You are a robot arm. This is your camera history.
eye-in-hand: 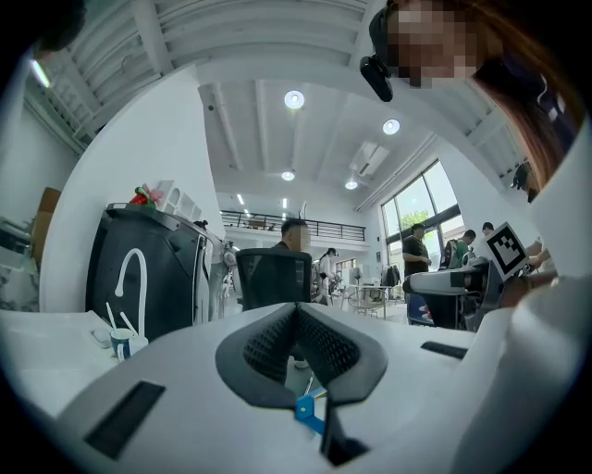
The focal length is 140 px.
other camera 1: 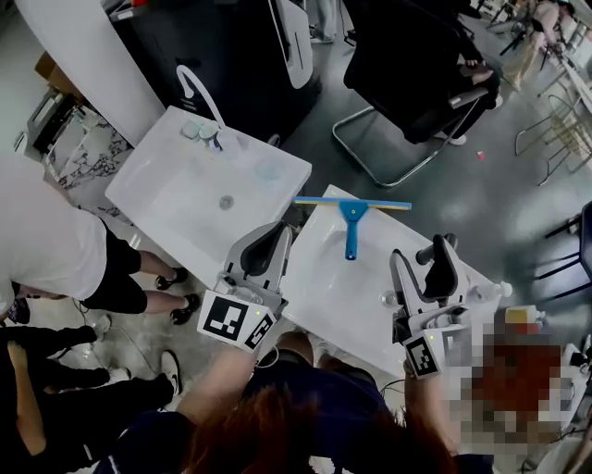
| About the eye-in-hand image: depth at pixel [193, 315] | 0.7 m. |
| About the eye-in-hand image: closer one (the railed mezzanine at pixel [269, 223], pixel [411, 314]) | Pixel [411, 314]. |
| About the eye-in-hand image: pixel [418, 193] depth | 4.2 m. |
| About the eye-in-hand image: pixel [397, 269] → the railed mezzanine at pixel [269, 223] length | 5.8 m. |
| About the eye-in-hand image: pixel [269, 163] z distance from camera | 6.1 m. |
